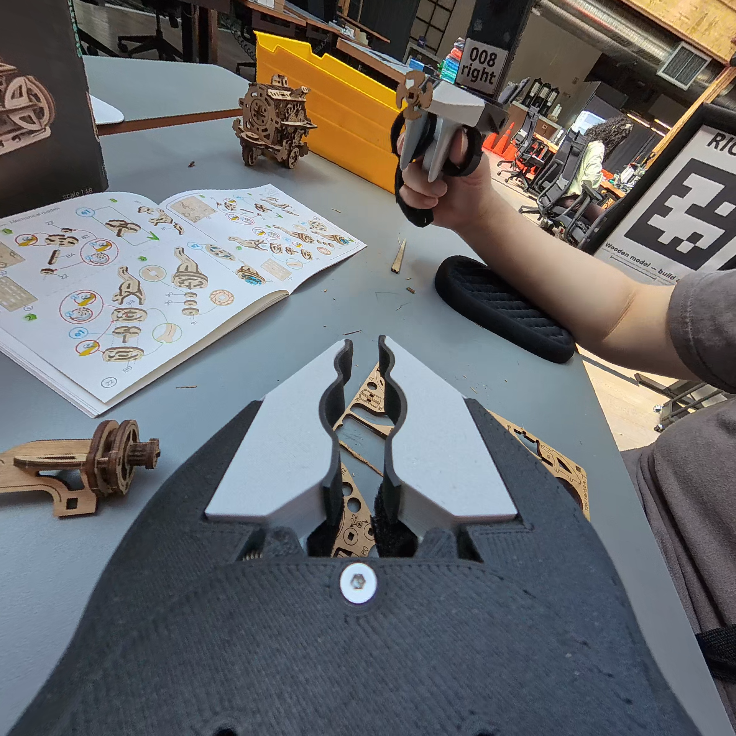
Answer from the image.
Operator: I need the actual distance from the spot at pixel [686, 270] to the spot at pixel [210, 303], not the on-screen one.
A. 89 cm
B. 19 cm
C. 41 cm
D. 9 cm
Robot: A
Operator: Between the spot at pixel [238, 276] and the spot at pixel [33, 213], how far is it?
A. 18 cm
B. 35 cm
C. 12 cm
D. 25 cm
Robot: C
Operator: Who's farther from the camera here, the spot at pixel [33, 213] or the spot at pixel [401, 354]?
A. the spot at pixel [401, 354]
B. the spot at pixel [33, 213]
Robot: B
